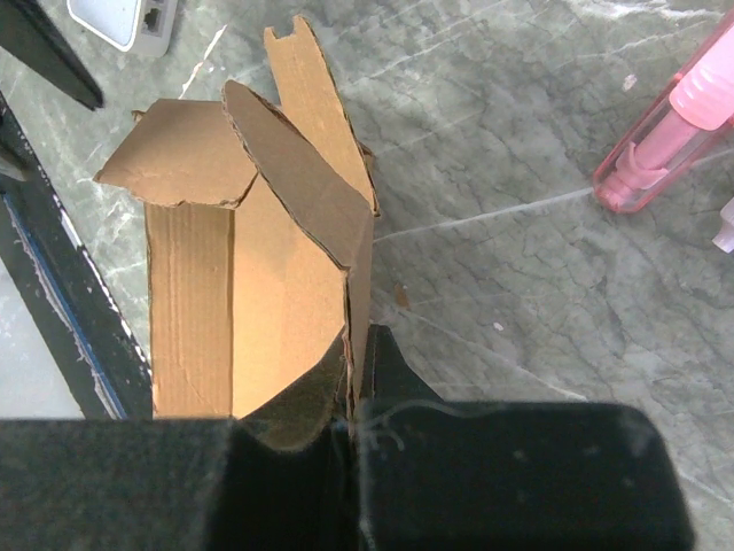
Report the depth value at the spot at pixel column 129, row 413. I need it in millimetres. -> 401
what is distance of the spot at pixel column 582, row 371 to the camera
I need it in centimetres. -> 20.1
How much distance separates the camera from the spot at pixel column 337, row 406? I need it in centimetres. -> 8.5
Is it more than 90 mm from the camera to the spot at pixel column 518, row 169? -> yes
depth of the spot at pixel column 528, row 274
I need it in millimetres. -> 205
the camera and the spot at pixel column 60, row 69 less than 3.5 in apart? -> no
